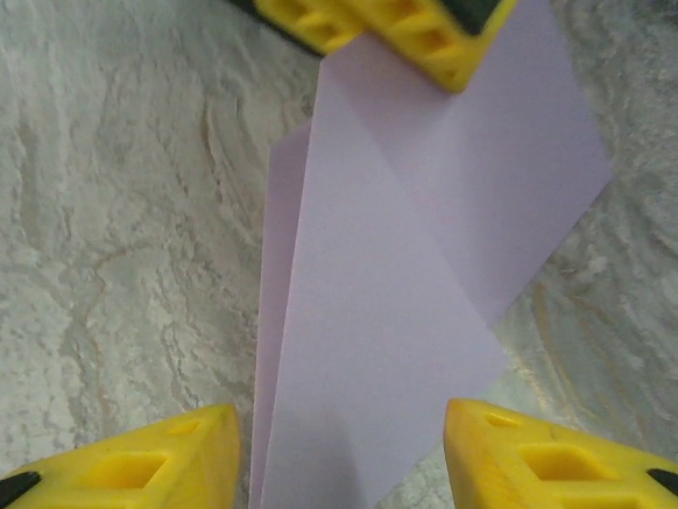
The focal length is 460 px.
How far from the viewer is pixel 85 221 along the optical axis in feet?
0.463

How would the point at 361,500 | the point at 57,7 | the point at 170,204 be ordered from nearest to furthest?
1. the point at 361,500
2. the point at 170,204
3. the point at 57,7

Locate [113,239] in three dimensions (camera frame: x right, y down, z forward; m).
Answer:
(-0.070, -0.005, 0.141)

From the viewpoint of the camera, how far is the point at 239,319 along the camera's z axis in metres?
0.138

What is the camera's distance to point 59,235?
138 mm

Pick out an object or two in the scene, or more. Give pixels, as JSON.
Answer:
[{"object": "sheet", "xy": [395, 322]}]

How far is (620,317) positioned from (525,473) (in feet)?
0.408

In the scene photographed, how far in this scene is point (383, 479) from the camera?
0.126 metres

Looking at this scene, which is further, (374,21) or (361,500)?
(361,500)

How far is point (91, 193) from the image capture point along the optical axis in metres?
0.145

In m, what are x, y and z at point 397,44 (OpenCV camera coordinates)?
(0.014, -0.050, 0.108)

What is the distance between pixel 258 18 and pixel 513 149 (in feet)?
0.293

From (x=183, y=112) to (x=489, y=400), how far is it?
5.62 inches

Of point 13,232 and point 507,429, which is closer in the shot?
point 507,429

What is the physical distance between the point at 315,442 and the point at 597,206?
0.143 meters

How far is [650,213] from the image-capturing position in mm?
182

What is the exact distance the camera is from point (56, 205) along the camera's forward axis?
14.1cm

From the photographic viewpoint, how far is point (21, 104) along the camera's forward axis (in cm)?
15.2
